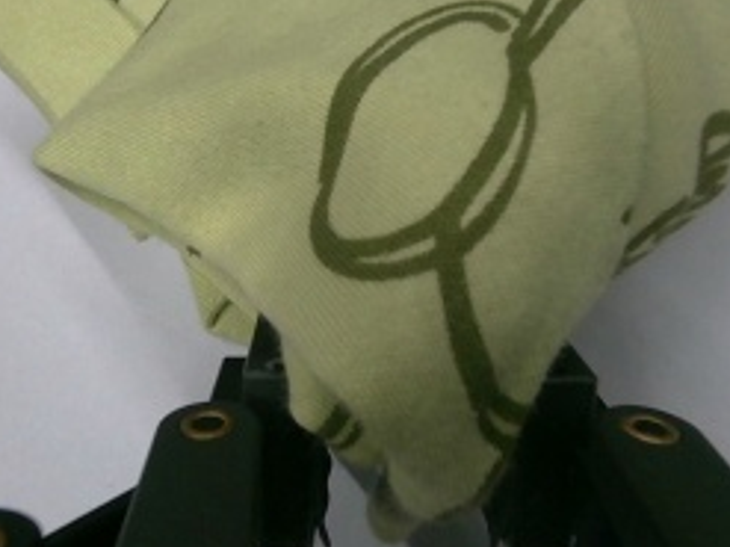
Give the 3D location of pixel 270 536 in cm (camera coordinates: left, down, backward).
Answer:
(1.1, 3.2, -7.7)

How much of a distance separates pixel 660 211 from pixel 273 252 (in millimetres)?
40

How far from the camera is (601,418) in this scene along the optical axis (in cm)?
7.2

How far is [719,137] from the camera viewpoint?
68 millimetres

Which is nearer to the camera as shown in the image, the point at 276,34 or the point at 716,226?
the point at 276,34

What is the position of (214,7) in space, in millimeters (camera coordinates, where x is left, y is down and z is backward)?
(17, -31, -73)

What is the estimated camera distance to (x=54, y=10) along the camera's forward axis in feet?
0.353

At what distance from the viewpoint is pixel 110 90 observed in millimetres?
68

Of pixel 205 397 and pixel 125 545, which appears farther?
pixel 205 397

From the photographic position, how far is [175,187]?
0.198 feet

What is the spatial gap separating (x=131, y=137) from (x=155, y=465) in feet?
0.107

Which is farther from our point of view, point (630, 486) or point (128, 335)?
point (128, 335)

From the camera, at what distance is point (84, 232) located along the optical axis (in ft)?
0.416

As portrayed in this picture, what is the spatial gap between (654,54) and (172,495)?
58 millimetres

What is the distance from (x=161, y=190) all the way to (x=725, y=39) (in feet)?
0.195

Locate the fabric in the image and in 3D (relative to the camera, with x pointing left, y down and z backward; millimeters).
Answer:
[412, 217], at (-4, -5, -53)

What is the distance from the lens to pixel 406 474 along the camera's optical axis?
61 millimetres

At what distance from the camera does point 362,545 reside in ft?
0.345
